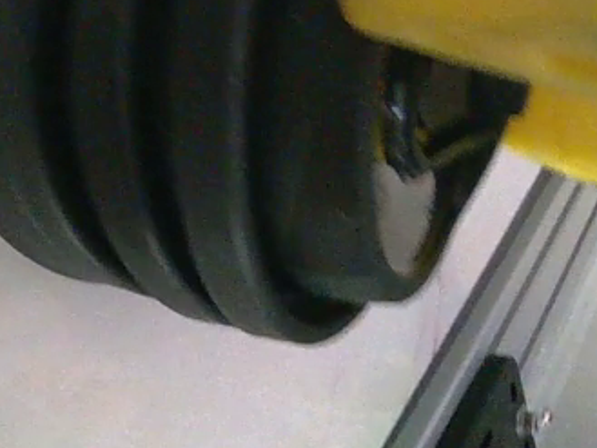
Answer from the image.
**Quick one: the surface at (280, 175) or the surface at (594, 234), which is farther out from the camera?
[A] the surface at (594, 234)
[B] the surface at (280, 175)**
A

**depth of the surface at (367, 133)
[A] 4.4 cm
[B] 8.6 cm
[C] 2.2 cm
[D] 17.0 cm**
B

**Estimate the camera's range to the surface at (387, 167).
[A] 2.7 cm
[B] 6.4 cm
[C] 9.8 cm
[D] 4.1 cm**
C

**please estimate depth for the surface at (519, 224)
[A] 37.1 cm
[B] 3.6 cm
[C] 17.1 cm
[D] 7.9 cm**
A

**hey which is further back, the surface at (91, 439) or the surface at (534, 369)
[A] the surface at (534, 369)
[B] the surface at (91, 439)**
A

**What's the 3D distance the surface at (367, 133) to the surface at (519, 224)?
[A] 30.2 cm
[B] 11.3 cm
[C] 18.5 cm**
A

